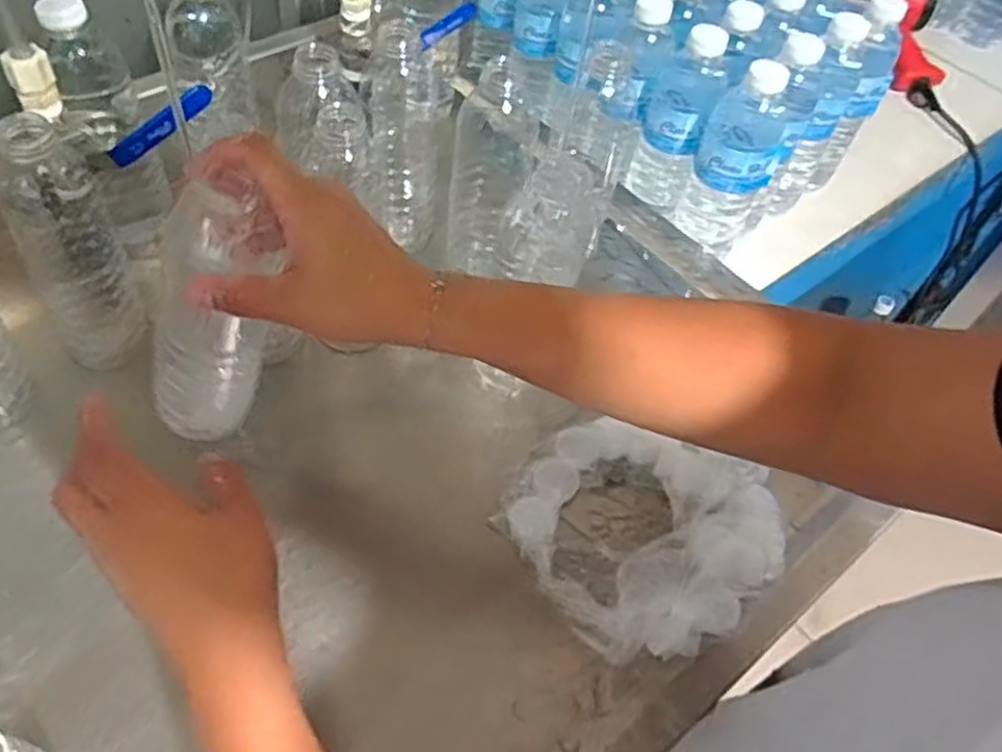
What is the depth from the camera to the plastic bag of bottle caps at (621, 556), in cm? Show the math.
Edge pixels: (492, 523), (784, 523)
Physical span parallel to the image plane ≈ 19.7 cm
Apparent span = 784 - 492 = 292 px
Focal length ≈ 770 px
Depth = focal length * physical span / apparent span = 770 * 19.7 / 292 = 51.9 cm
